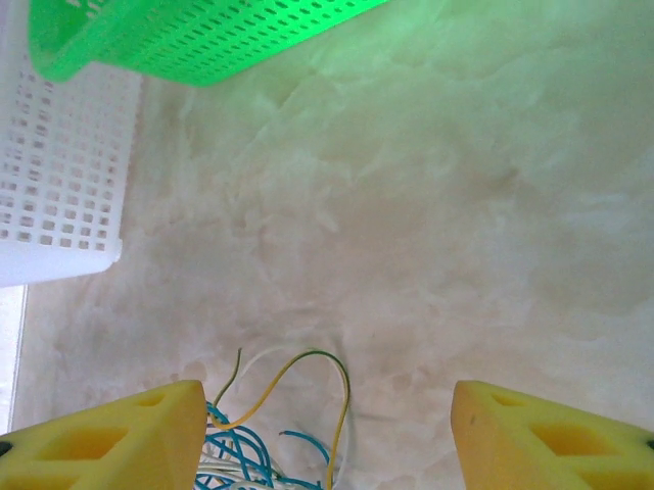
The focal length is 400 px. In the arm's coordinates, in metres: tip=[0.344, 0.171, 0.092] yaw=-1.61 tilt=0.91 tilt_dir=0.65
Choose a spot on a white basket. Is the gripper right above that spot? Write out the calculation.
White basket: pixel (68, 132)
Where the gripper would land: (461, 372)
Gap right in the picture ≈ -0.248 m
Gap up in the picture ≈ 0.157 m
Picture right, in the arm's axes = (cos(yaw), sin(yaw)) = (cos(-1.61), sin(-1.61)) = (-0.039, -0.999)
Picture up, in the arm's axes = (-sin(yaw), cos(yaw)) = (0.999, -0.039)
Move = gap right * picture right + gap up * picture up = -0.248 * (-0.039, -0.999) + 0.157 * (0.999, -0.039) = (0.167, 0.242) m
Target = tip + move = (0.344, 0.171) + (0.167, 0.242) = (0.511, 0.413) m
Distance to move = sqrt(0.167^2 + 0.242^2) = 0.294 m
Lined up (within 0.02 m)? 0.294 >= 0.02, so no
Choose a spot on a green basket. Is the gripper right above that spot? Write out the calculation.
Green basket: pixel (187, 41)
Where the gripper would land: (461, 372)
Gap right in the picture ≈ -0.111 m
Gap up in the picture ≈ 0.166 m
Picture right, in the arm's axes = (cos(yaw), sin(yaw)) = (cos(-1.61), sin(-1.61)) = (-0.039, -0.999)
Picture up, in the arm's axes = (-sin(yaw), cos(yaw)) = (0.999, -0.039)
Move = gap right * picture right + gap up * picture up = -0.111 * (-0.039, -0.999) + 0.166 * (0.999, -0.039) = (0.170, 0.104) m
Target = tip + move = (0.344, 0.171) + (0.170, 0.104) = (0.514, 0.275) m
Distance to move = sqrt(0.170^2 + 0.104^2) = 0.199 m
Lined up (within 0.02 m)? 0.199 >= 0.02, so no
